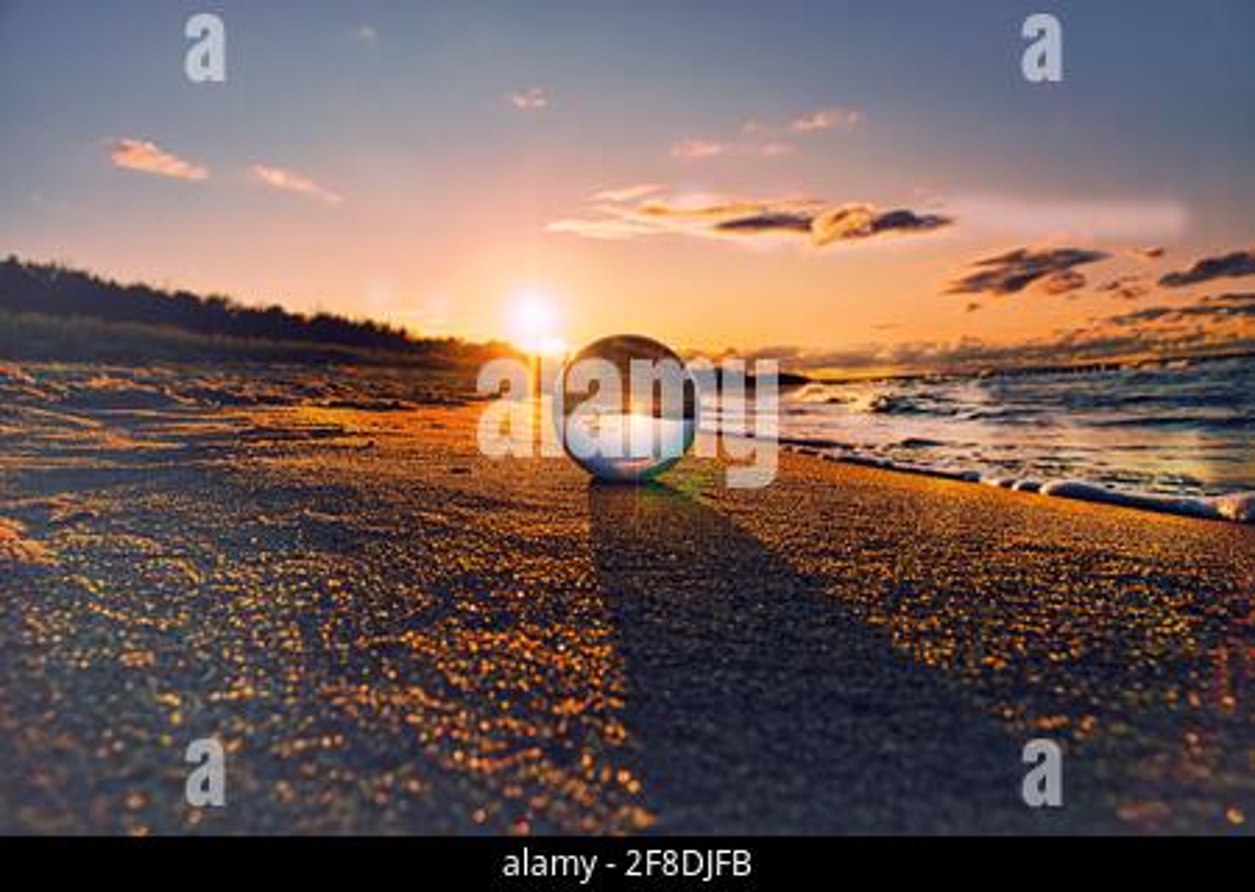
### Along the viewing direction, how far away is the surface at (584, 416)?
0.472 m

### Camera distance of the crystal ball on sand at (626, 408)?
0.490 m

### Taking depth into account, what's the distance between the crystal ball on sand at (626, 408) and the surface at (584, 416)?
0.029 m

